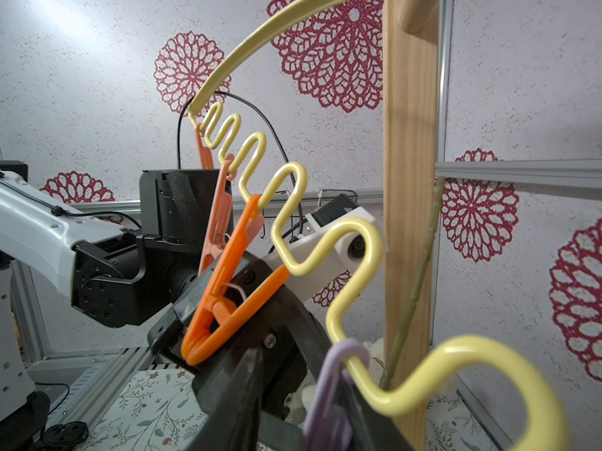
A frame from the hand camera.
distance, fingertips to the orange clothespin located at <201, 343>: 5 cm
